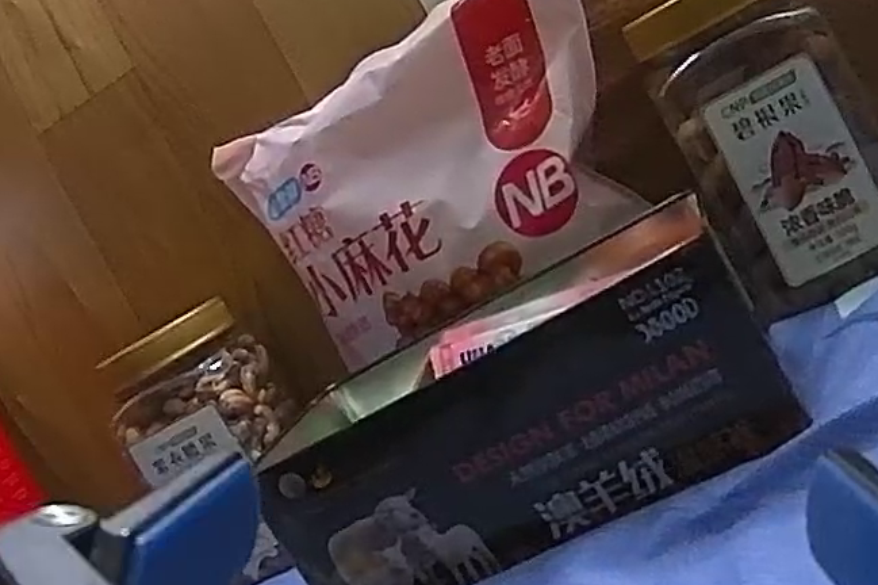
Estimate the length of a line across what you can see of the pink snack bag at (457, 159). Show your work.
Real span ≈ 20.2 cm
Edge pixels: (297, 272), (594, 64)
Span in the image = sqrt((594 - 297)^2 + (272 - 64)^2) = 363 px
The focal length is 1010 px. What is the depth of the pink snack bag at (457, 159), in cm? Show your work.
Distance from the camera = focal length * real span / span in the image = 1010 * 20.2 / 363 = 56.2 cm
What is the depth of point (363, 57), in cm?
59.5
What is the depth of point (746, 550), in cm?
29.2
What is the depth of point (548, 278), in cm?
47.1
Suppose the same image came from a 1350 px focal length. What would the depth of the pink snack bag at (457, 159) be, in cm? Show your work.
Distance from the camera = focal length * real span / span in the image = 1350 * 20.2 / 363 = 75.1 cm
